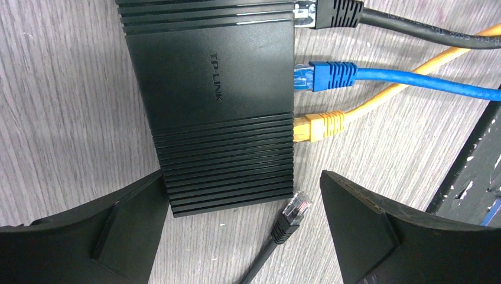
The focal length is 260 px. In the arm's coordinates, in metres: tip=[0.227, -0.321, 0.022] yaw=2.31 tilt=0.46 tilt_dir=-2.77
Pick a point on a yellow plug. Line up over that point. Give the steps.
Yellow plug: at (315, 126)
Going straight down, the gripper lands at: (244, 174)
Gap right in the picture ≈ 0.038 m
Gap up in the picture ≈ 0.029 m
Picture right, in the arm's axes = (cos(yaw), sin(yaw)) = (cos(2.31), sin(2.31)) = (-0.674, 0.739)
Picture up, in the arm's axes = (-sin(yaw), cos(yaw)) = (-0.739, -0.674)
Move = gap right × picture right + gap up × picture up = 0.038 × (-0.674, 0.739) + 0.029 × (-0.739, -0.674) = (-0.047, 0.009) m
Target = tip + move = (0.227, -0.321) + (-0.047, 0.009) = (0.180, -0.312) m
Length of the move = √((-0.047)² + 0.009²) = 0.048 m
Lined up to begin with (within 0.02 m)? 0.048 ≥ 0.02, so no
